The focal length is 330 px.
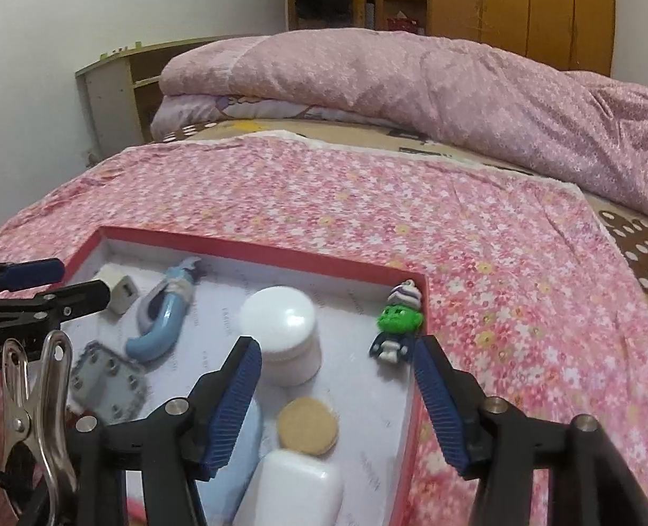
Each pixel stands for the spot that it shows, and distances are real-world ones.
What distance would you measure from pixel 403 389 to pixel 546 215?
11.83 inches

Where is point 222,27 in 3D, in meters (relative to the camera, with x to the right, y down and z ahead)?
(-0.791, -1.774, 1.920)

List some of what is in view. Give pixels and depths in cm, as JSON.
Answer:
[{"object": "blue opener", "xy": [169, 311], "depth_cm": 19.6}, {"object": "grey metal plate", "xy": [108, 382], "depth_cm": 17.3}, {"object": "white jar", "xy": [286, 329], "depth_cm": 15.4}, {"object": "round cork lid", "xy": [309, 428], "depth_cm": 14.8}, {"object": "red box", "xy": [254, 247], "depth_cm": 21.6}, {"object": "white case", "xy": [293, 505], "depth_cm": 11.6}]

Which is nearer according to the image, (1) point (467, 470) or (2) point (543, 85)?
(1) point (467, 470)

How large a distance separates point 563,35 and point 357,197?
9.208 ft

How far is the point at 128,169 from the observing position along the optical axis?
453mm

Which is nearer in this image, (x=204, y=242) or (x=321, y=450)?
(x=321, y=450)

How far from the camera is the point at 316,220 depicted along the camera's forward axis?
296 millimetres

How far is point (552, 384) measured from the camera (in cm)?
14.5

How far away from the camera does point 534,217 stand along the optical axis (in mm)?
320

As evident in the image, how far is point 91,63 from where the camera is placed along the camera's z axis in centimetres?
108.2

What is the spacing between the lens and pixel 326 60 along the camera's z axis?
1.947ft

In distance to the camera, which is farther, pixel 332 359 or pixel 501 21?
pixel 501 21

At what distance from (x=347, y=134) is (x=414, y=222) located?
345mm

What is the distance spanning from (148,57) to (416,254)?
1521 mm

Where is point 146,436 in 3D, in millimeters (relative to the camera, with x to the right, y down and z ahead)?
(-43, 42, 63)

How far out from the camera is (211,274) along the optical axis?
238 mm

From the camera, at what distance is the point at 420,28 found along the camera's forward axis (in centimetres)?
226.7
